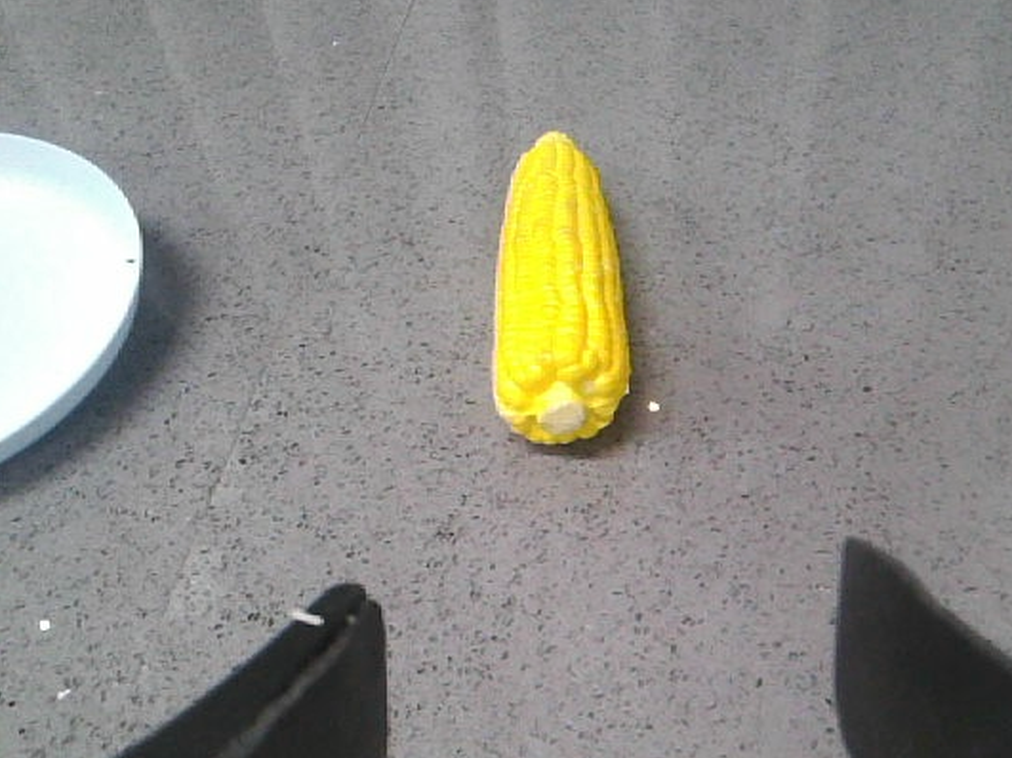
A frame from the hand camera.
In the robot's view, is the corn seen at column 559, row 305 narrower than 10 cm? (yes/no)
yes

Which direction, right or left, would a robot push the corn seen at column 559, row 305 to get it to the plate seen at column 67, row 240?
left

